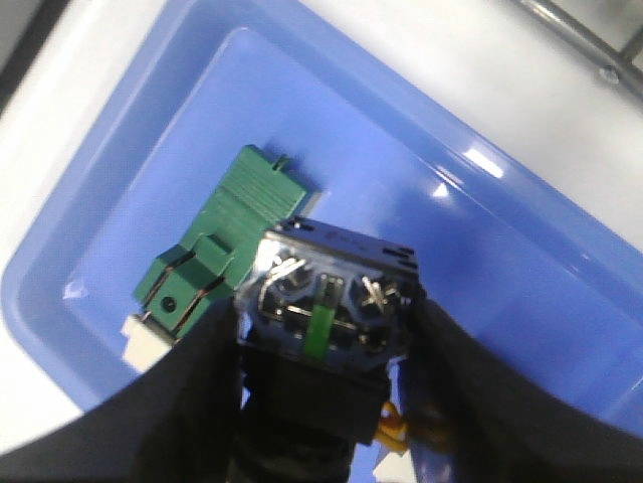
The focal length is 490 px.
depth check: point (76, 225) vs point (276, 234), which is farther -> point (76, 225)
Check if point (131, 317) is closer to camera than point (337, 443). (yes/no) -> no
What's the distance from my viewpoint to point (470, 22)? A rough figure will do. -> roughly 263 mm
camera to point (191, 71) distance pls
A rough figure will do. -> roughly 284 mm
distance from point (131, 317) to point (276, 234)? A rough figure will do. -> roughly 184 mm
